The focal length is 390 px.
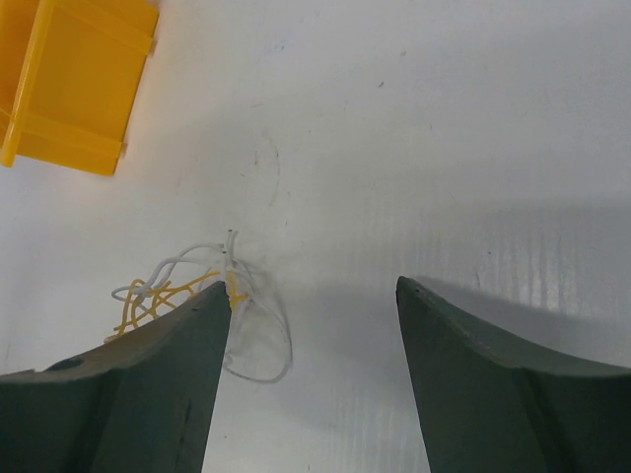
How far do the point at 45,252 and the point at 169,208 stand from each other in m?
0.226

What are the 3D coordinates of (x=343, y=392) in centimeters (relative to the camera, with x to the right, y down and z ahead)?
(1.3, 7.1, 18.0)

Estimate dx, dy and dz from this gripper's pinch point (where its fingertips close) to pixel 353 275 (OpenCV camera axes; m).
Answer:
(0.019, -0.002, 0.034)

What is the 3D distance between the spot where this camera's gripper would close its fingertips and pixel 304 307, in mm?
52

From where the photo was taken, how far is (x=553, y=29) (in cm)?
14.4

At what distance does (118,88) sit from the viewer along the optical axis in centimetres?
31.2

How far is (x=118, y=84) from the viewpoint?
0.310 meters

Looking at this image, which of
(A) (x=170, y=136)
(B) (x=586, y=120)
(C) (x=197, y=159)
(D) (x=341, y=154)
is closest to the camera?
(B) (x=586, y=120)

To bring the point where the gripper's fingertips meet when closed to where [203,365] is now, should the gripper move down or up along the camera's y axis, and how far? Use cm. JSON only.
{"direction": "down", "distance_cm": 1.9}

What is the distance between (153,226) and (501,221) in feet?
0.791

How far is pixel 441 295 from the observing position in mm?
158

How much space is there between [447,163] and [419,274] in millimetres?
49

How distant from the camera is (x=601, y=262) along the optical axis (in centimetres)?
12.8

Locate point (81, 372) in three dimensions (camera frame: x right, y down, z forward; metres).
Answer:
(-0.039, 0.022, 0.063)

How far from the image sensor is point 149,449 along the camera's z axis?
0.077 meters

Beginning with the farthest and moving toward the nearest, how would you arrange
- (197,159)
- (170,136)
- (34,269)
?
(34,269) > (170,136) > (197,159)

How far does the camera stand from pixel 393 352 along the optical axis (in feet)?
0.549

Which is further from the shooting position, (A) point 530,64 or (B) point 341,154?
(B) point 341,154

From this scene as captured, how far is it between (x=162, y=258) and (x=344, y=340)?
16.1 centimetres

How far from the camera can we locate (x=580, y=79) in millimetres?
137

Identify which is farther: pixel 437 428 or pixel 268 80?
pixel 268 80

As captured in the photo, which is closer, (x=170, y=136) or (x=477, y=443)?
(x=477, y=443)

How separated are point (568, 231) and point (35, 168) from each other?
0.542 metres

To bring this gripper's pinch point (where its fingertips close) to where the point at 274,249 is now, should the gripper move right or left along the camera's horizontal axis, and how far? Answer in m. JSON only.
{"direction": "left", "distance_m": 0.022}

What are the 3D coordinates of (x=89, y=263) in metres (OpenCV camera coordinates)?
(-0.206, 0.020, 0.345)

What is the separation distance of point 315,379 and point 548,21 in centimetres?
18.2

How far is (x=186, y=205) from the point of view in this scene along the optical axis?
26.8 cm
